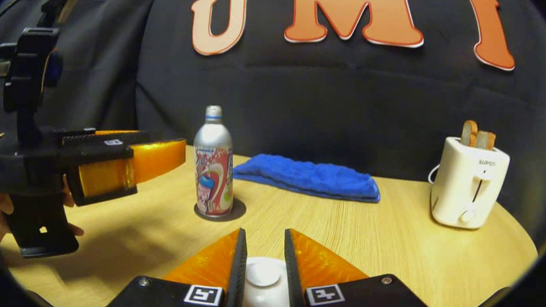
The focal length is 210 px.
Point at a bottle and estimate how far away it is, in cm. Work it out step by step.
Position in the image: (212, 141)
Edge pixels: (195, 161), (232, 161)
Span in the image = 232 - 195 = 37 px
Physical span: about 5.8 cm
Depth = focal length * physical span / span in the image = 210 * 5.8 / 37 = 32.9 cm
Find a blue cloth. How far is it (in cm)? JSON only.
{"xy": [330, 181], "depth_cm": 46.3}
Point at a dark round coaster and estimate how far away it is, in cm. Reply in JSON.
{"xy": [238, 208], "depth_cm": 38.1}
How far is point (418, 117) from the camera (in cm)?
41.9
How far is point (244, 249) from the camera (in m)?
0.121
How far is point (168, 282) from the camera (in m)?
0.068
